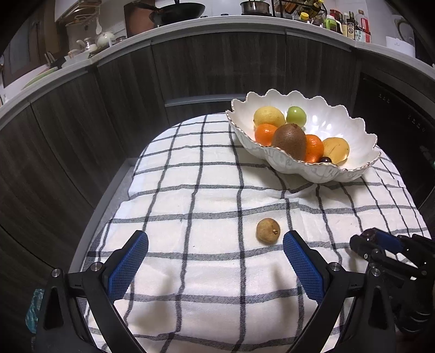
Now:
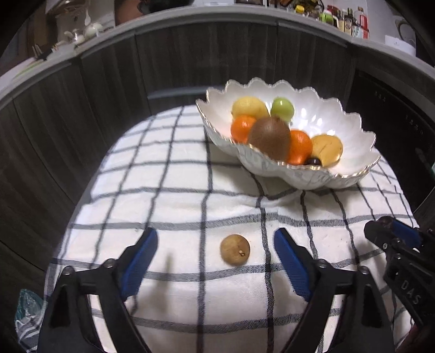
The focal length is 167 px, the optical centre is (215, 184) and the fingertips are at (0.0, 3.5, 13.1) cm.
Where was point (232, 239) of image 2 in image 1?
[267, 221]
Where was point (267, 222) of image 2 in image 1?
[290, 210]
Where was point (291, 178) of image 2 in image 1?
[307, 174]
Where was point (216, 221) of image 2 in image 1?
[250, 209]
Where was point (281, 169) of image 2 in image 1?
[301, 166]
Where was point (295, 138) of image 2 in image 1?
[310, 142]
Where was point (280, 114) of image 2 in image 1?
[295, 121]
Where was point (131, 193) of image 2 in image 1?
[170, 190]
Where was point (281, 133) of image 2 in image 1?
[299, 137]
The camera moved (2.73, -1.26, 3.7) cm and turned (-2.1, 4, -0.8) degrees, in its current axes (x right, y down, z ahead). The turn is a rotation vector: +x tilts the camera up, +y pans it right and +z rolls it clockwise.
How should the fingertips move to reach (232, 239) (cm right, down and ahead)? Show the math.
In image 1: (267, 221)
Lens distortion: small
Corrected for the turn = (267, 221) rotated by (2.1, -4, 0.8) degrees = (254, 215)
Shift in y = 215 − 239 = -24 px
Pixels from centre = 215 − 184 = 31 px
Depth = (focal length × move down − pixels from centre × move ahead) / shift = (167 × (-1.26) − 31 × 3.7) / (-24) = (-210.42 − 114.7) / (-24) = -325.12 / (-24) = 13.5 cm
Right of the camera ≈ 1.5 cm
Down from the camera ≈ 4.6 cm
From the fingertips = (right, down, depth) − fingertips = (1.5, 4.6, 13.5) − (0.0, 3.5, 13.1) = (1.5, 1.1, 0.4) cm
Between the fingers? maybe
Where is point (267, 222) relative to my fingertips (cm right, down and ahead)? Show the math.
In image 1: (290, 210)
Lens distortion: small
Corrected for the turn = (290, 210) rotated by (2.1, -4, 0.8) degrees = (276, 204)
Shift in y = 204 − 222 = -18 px
Pixels from centre = 204 − 184 = 20 px
Depth = (focal length × move down − pixels from centre × move ahead) / shift = (167 × (-1.26) − 20 × 3.7) / (-18) = (-210.42 − 74) / (-18) = -284.42 / (-18) = 15.8 cm
Right of the camera ≈ 5.1 cm
Down from the camera ≈ 3.8 cm
From the fingertips = (right, down, depth) − fingertips = (5.1, 3.8, 15.8) − (0.0, 3.5, 13.1) = (5.1, 0.3, 2.7) cm
Between the fingers? no
